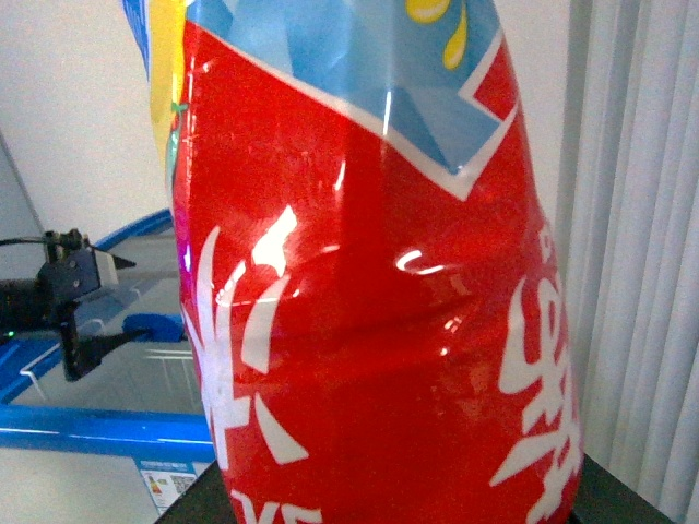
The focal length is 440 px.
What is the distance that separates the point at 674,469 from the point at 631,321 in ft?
0.567

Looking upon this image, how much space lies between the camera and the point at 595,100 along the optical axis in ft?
1.800

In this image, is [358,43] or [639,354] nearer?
[358,43]

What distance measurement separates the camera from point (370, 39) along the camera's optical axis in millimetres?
56

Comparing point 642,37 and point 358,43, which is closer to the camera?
point 358,43

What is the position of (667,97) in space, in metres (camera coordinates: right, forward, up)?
(0.325, 0.440, 0.173)

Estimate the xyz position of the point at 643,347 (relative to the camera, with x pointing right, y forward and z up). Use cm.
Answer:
(35.4, 51.9, -9.7)

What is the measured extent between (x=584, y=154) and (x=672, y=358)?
283 mm

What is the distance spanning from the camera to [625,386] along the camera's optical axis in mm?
574

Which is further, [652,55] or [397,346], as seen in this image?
[652,55]

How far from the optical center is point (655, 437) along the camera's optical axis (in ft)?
1.678

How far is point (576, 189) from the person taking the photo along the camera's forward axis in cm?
63.1

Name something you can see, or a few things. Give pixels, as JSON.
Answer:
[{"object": "drink", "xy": [359, 284]}]

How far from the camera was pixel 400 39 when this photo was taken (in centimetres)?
5.6

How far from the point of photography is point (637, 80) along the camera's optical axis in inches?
18.88

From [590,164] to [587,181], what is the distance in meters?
0.027

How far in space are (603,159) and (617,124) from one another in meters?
0.047

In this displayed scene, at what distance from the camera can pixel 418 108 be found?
0.058 meters
